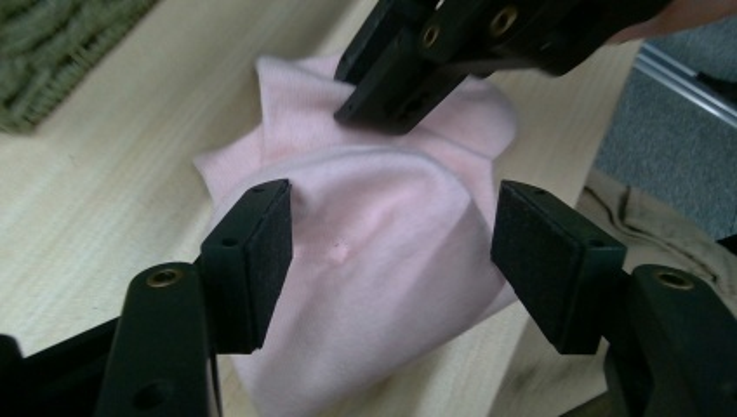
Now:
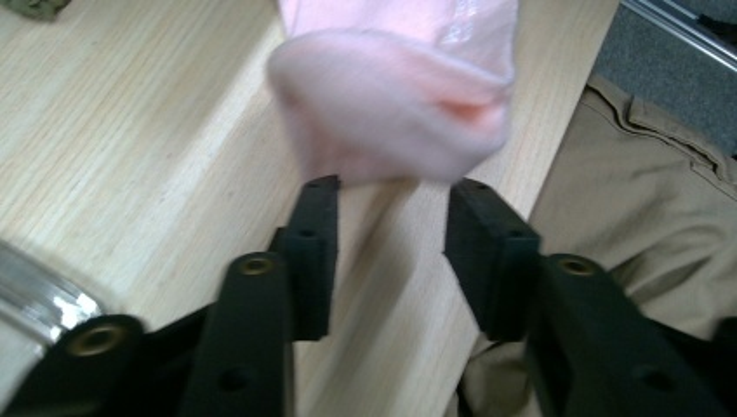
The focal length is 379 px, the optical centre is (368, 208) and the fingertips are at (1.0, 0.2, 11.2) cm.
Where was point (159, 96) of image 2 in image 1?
[131, 214]
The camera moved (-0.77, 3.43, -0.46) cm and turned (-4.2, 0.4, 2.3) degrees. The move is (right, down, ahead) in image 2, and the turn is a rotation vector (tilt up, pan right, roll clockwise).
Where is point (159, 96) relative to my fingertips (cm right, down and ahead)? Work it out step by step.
Match in image 1: (131, 214)
Lens distortion: small
Corrected for the turn = (131, 214) rotated by (4.2, -0.4, -2.3) degrees = (127, 196)
Disparity in y = 196 − 96 = 100 px
Pixels from centre = 196 − 208 = -12 px
Depth = (focal length × move down − pixels from centre × move ahead) ÷ disparity = (379 × 3.43 − (-12) × (-0.46)) ÷ 100 = (1299.97 − 5.52) ÷ 100 = 1294.45 ÷ 100 = 12.9 cm
Right of the camera = (x − centre x) × depth ÷ focal length = (159 − 368) × 12.9 ÷ 379 = -7.1 cm
Down from the camera = (y − centre y) × depth ÷ focal length = (96 − 208) × 12.9 ÷ 379 = -3.8 cm
From the fingertips = (right, down, depth) − fingertips = (-7.1, -3.8, 12.9) − (1.0, 0.2, 11.2) = (-8.1, -4.0, 1.7) cm
Between the fingers? no
